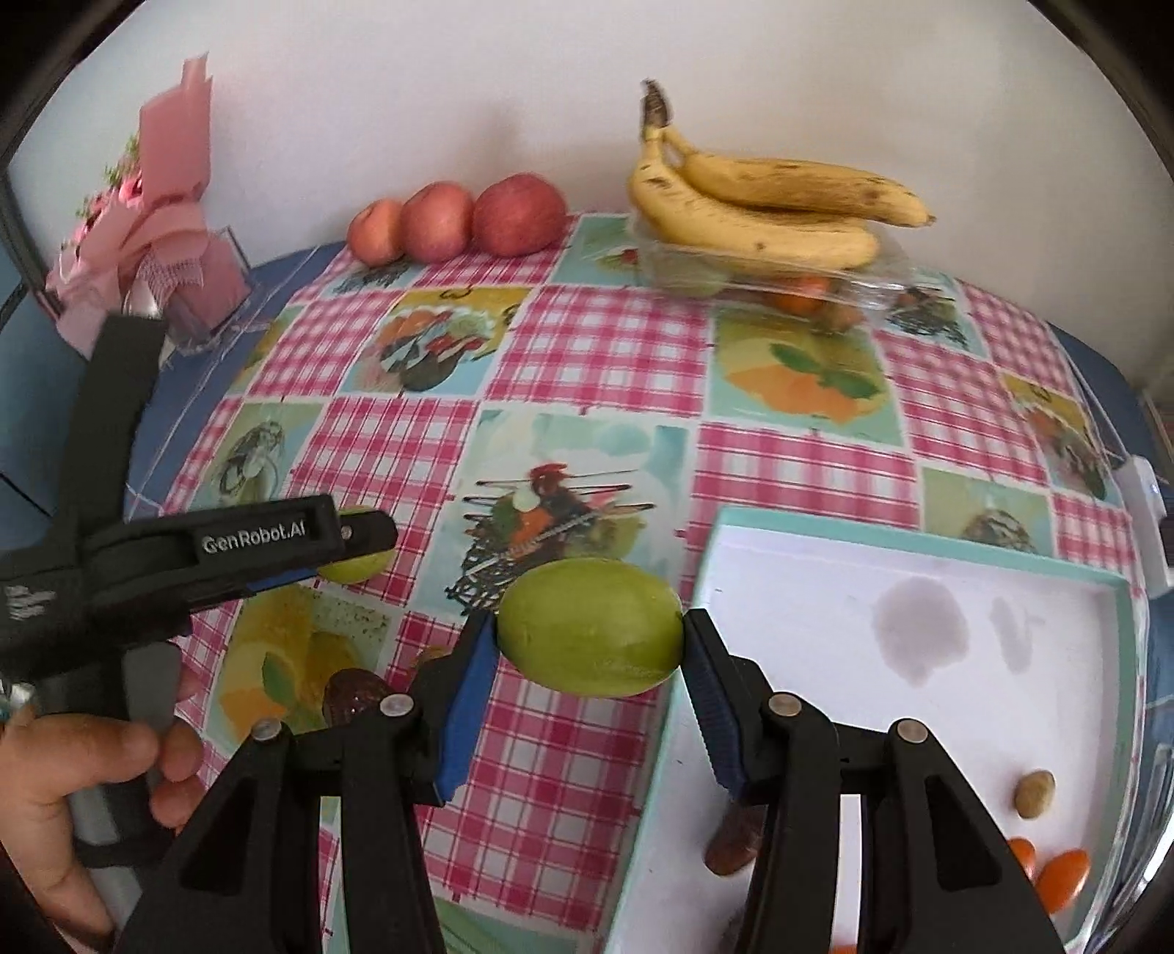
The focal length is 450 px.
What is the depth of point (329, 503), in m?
0.120
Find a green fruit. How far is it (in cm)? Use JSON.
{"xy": [580, 624], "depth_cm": 10.3}
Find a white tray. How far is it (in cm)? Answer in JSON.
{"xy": [797, 591], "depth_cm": 17.5}
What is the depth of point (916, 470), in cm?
18.8
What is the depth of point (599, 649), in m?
0.102
